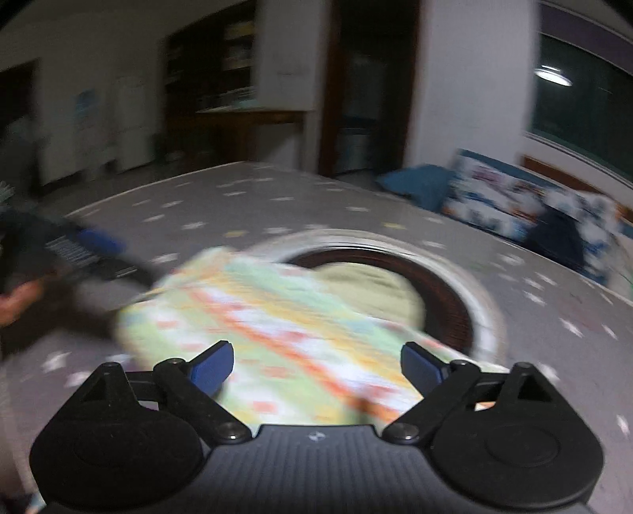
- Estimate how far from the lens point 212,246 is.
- 34.7 cm.
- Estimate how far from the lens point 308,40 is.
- 188.9 cm.
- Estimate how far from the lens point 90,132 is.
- 307.9 cm.
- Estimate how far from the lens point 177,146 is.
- 321.4 cm.
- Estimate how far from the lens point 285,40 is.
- 198.9 cm.
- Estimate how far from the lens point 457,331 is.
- 26.6 cm.
